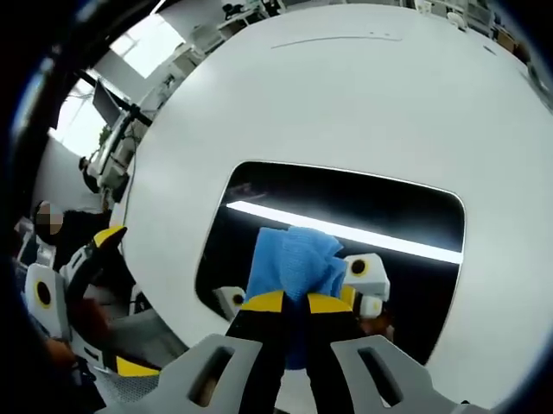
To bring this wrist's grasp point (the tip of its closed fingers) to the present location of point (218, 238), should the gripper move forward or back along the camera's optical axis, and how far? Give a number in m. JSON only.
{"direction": "forward", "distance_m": 0.045}

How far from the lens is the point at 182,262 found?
0.191 meters

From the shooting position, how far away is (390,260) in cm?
11.1

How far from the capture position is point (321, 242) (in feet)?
0.369

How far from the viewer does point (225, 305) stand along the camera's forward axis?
0.148 meters

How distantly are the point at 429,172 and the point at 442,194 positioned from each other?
1.01 inches

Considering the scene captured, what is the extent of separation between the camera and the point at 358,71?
18.4cm

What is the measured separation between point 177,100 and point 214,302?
0.585 m

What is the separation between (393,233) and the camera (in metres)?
0.115

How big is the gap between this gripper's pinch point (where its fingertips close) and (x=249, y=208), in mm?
84

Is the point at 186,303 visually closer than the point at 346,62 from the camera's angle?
Yes

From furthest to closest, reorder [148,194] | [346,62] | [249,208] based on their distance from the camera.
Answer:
1. [148,194]
2. [346,62]
3. [249,208]

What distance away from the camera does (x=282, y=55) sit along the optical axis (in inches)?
10.60

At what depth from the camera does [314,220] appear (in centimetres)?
14.2

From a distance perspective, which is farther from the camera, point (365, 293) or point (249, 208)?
point (249, 208)

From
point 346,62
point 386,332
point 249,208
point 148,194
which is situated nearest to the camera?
point 386,332

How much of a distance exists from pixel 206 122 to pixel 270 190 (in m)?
0.209

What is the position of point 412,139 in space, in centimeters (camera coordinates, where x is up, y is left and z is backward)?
(6.8, -12.0, -13.3)

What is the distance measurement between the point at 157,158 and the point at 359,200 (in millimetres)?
405

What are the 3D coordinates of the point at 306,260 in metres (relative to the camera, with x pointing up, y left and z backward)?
(-0.030, -0.012, -0.106)

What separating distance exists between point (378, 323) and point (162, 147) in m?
0.467

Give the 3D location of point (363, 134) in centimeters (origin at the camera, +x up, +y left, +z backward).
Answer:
(7.4, -7.4, -15.4)

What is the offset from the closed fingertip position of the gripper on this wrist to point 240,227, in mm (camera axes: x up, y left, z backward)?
(40, 54, -38)

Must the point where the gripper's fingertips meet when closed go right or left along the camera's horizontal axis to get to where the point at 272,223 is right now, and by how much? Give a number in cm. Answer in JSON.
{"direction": "left", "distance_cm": 2.3}

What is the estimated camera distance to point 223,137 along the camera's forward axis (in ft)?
0.757

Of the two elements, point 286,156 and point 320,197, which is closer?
point 320,197

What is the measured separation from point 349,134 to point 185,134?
299mm
